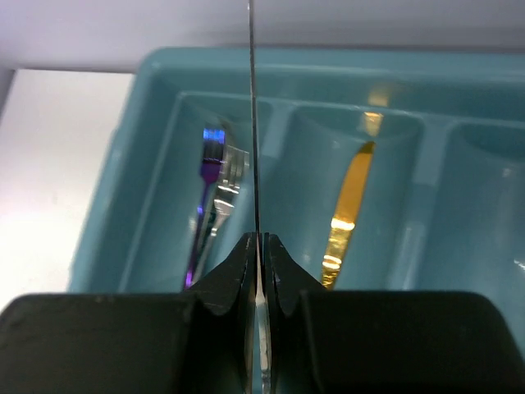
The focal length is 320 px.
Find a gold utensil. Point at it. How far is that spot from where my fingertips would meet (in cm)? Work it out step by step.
Where the fingertips would meet: at (259, 241), depth ≈ 14.9 cm
Gold utensil: at (353, 190), depth ≈ 27.9 cm
Forward = object depth - fingertip depth = 27.9 - 14.9 = 13.0 cm
Right of the fingertips ≈ 8.1 cm
Down from the fingertips ≈ -2.5 cm
Straight-line distance = sqrt(forward^2 + right^2 + down^2) = sqrt(13.0^2 + 8.1^2 + (-2.5)^2) = 15.5 cm
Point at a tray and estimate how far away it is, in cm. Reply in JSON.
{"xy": [441, 222], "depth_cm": 23.3}
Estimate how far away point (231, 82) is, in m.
0.271
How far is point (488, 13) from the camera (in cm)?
20.3
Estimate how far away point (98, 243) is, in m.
0.278
